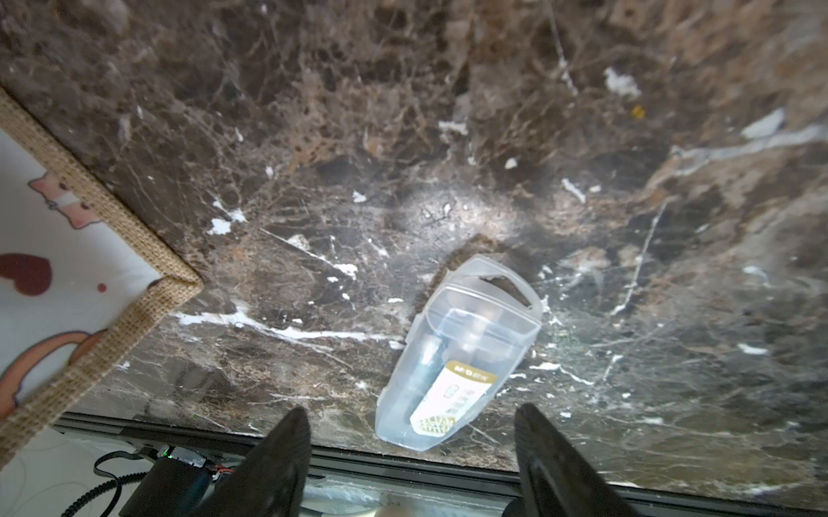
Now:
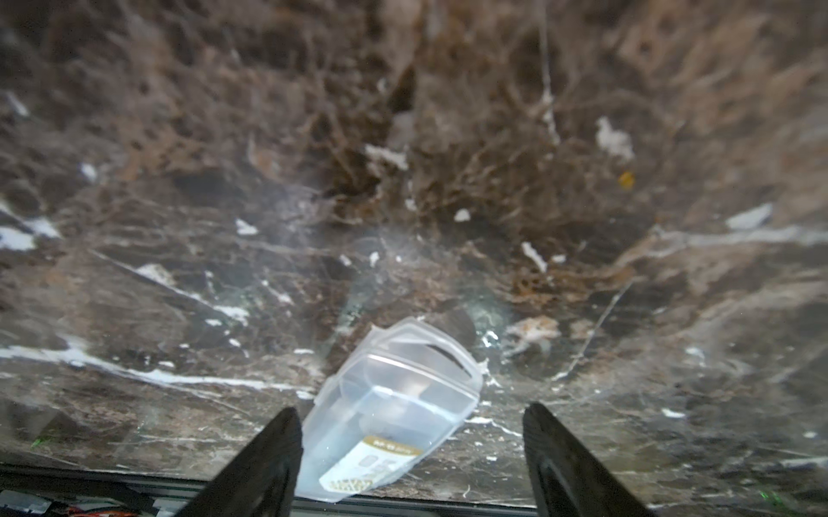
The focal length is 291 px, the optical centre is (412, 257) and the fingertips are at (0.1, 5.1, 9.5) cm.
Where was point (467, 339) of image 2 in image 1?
[527, 276]
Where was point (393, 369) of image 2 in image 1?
[467, 299]
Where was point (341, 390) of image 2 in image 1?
[427, 322]
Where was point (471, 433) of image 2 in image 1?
[541, 382]
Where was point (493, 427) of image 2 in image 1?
[562, 374]
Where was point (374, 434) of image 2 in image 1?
[454, 360]
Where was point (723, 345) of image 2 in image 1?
[784, 260]
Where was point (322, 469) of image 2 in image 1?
[412, 405]
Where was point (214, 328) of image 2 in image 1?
[332, 284]
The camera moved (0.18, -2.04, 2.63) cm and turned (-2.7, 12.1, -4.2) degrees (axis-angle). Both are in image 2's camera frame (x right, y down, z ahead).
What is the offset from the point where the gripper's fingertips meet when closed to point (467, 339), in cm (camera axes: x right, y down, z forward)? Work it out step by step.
In image 1: (527, 276)
Lens distortion: small
Corrected for the turn = (527, 276) rotated by (2.7, -12.1, 4.2) degrees = (459, 267)
Parallax in y = 267 − 339 = -72 px
Pixels from centre = 267 − 257 = 10 px
Depth = (focal length × move down − pixels from centre × move ahead) / parallax = (291 × (-2.04) − 10 × 2.63) / (-72) = (-593.64 − 26.3) / (-72) = -619.94 / (-72) = 8.6 cm
Right of the camera = (x − centre x) × depth / focal length = (467 − 412) × 8.6 / 291 = 1.6 cm
Down from the camera = (y − centre y) × depth / focal length = (339 − 257) × 8.6 / 291 = 2.4 cm
Offset = (right, down, depth) − fingertips = (1.6, 2.4, 8.6) − (0.1, 5.1, 9.5) = (1.5, -2.7, -0.9) cm
Would the fingertips close on that exact spot? no
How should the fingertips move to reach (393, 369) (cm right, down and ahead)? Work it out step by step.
In image 1: (467, 299)
Lens distortion: small
Corrected for the turn = (467, 299) rotated by (2.7, -12.1, 4.2) degrees = (402, 286)
Parallax in y = 286 − 369 = -83 px
Pixels from centre = 286 − 257 = 29 px
Depth = (focal length × move down − pixels from centre × move ahead) / parallax = (291 × (-2.04) − 29 × 2.63) / (-83) = (-593.64 − 76.27) / (-83) = -669.91 / (-83) = 8.1 cm
Right of the camera ≈ -0.5 cm
Down from the camera ≈ 2.9 cm
Offset = (right, down, depth) − fingertips = (-0.5, 2.9, 8.1) − (0.1, 5.1, 9.5) = (-0.6, -2.2, -1.4) cm
Would the fingertips close on that exact spot? no
